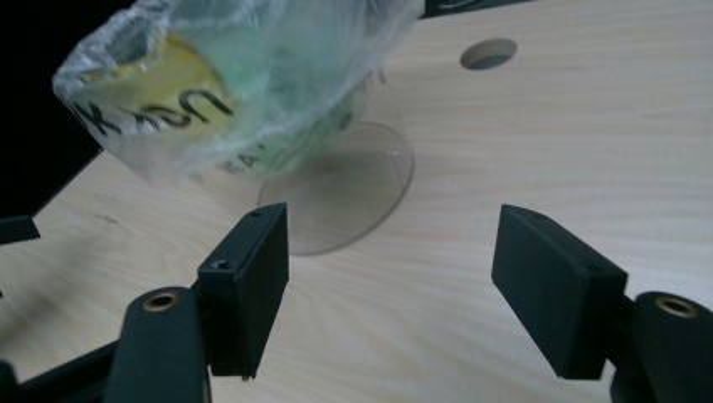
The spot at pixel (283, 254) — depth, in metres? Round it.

0.10 m.

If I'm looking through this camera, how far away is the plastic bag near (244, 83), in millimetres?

The plastic bag near (244, 83) sits about 174 mm away.

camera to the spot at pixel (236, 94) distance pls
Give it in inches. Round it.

Its depth is about 7 in.

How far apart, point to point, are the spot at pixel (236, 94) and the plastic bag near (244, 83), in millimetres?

Roughly 7 mm in a straight line.

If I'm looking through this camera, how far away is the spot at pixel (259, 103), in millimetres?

About 180 mm from the camera.

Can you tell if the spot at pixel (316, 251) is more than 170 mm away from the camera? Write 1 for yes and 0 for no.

1

